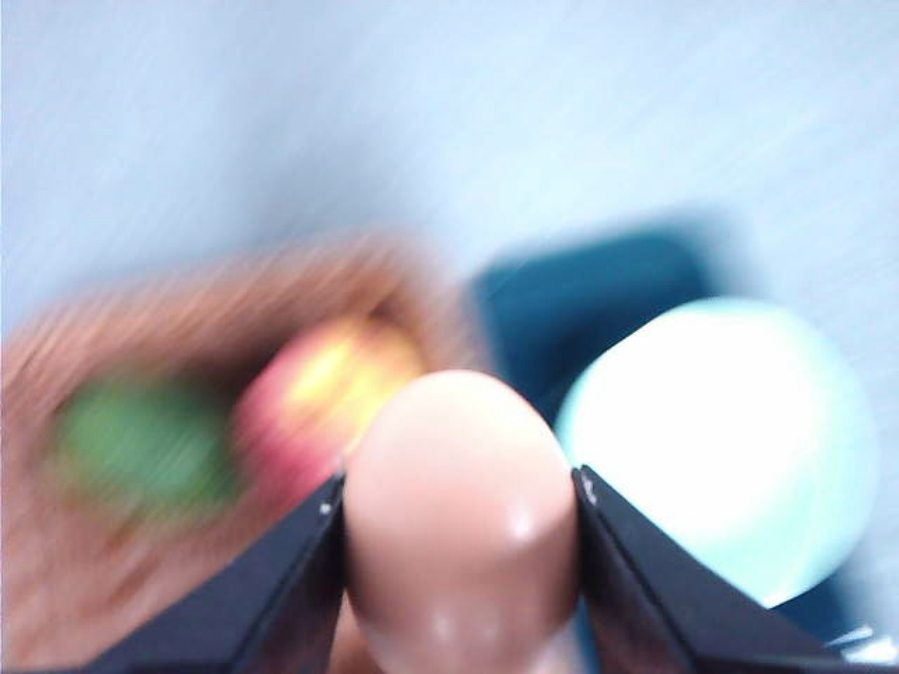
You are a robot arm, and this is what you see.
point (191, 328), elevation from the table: 67mm
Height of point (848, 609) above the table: 0mm
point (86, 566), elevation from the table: 20mm
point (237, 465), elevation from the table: 32mm
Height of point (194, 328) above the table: 67mm
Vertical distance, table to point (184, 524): 18mm
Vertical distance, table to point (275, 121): 0mm
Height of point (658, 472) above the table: 26mm
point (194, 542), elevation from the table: 16mm
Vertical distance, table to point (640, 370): 40mm
